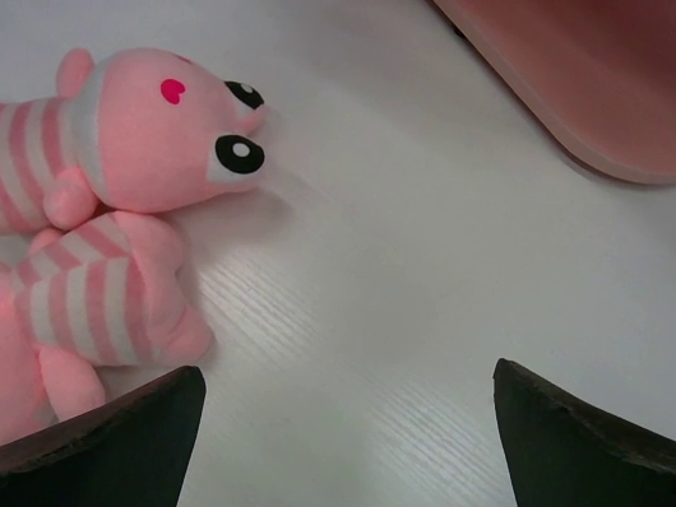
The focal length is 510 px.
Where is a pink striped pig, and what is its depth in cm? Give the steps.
Location: (142, 133)
Opposite edges: (101, 63), (113, 207)
Size in the image = √((113 - 101)² + (207 - 63)²) = 144 px
Real size ≈ 8.4 cm
Depth = focal length · real size / size in the image = 510 · 8.4 / 144 = 29.8 cm
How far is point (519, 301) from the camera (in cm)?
35.4
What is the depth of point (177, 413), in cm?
12.9
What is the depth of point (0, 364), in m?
0.252
